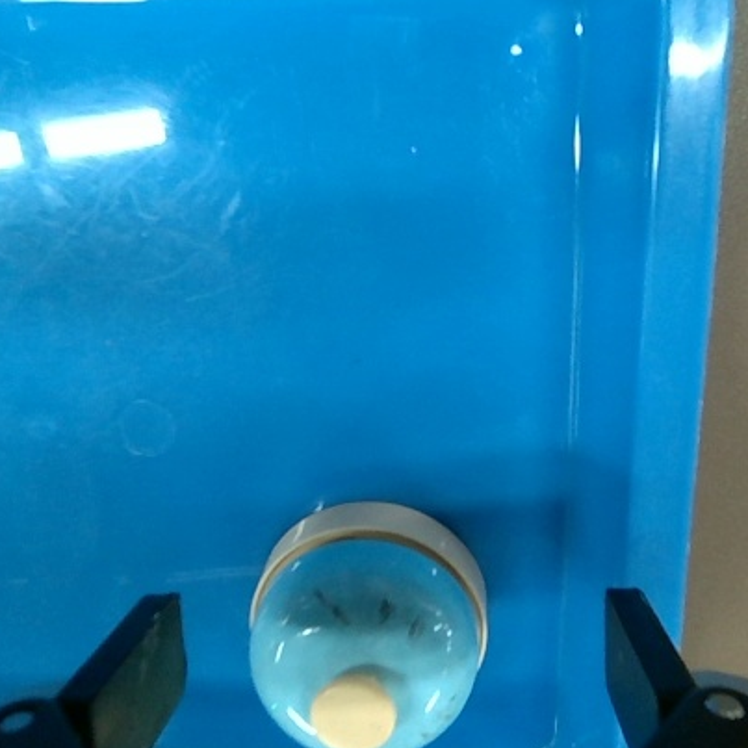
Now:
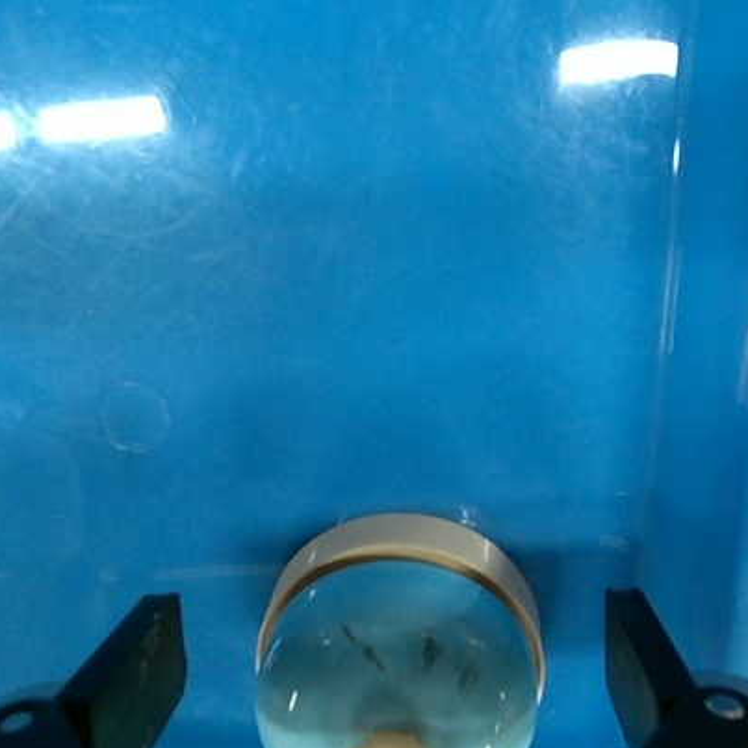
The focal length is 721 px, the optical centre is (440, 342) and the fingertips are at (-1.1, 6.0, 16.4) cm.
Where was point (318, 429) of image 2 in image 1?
[297, 433]
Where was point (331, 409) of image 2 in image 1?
[307, 416]
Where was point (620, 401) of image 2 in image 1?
[542, 393]
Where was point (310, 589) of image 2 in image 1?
[292, 564]
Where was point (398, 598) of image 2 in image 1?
[361, 569]
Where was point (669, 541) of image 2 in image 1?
[585, 495]
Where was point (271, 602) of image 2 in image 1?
[263, 575]
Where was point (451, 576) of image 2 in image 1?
[403, 550]
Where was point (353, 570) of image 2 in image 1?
[325, 548]
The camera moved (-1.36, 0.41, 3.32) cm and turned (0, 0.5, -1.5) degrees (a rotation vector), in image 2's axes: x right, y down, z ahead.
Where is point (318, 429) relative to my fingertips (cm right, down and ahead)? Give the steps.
In image 1: (297, 433)
Lens distortion: small
Corrected for the turn = (297, 433) rotated by (0, -0.5, 1.5) degrees = (288, 429)
Parallax in x = 288 - 318 = -30 px
Pixels from centre = 288 - 440 = -152 px
Depth = (focal length * move right - pixels from centre * move ahead) / parallax = (721 * (-1.36) - (-152) * 3.32) / (-30) = (-980.56 - (-504.64)) / (-30) = -475.92 / (-30) = 15.9 cm
Right of the camera = (x - centre x) * depth / focal length = (318 - 440) * 15.9 / 721 = -2.7 cm
Down from the camera = (y - centre y) * depth / focal length = (429 - 342) * 15.9 / 721 = 1.9 cm
Offset = (right, down, depth) - fingertips = (-2.7, 1.9, 15.9) - (-1.1, 6.0, 16.4) = (-1.6, -4.1, -0.5) cm
Between the fingers? no
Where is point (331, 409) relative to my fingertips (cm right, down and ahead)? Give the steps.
In image 1: (307, 416)
Lens distortion: small
Corrected for the turn = (307, 416) rotated by (0, -0.5, 1.5) degrees = (299, 413)
Parallax in x = 299 - 331 = -32 px
Pixels from centre = 299 - 440 = -141 px
Depth = (focal length * move right - pixels from centre * move ahead) / parallax = (721 * (-1.36) - (-141) * 3.32) / (-32) = (-980.56 - (-468.12)) / (-32) = -512.44 / (-32) = 16.0 cm
Right of the camera = (x - centre x) * depth / focal length = (331 - 440) * 16.0 / 721 = -2.4 cm
Down from the camera = (y - centre y) * depth / focal length = (409 - 342) * 16.0 / 721 = 1.5 cm
Offset = (right, down, depth) - fingertips = (-2.4, 1.5, 16.0) - (-1.1, 6.0, 16.4) = (-1.3, -4.5, -0.4) cm
Between the fingers? no
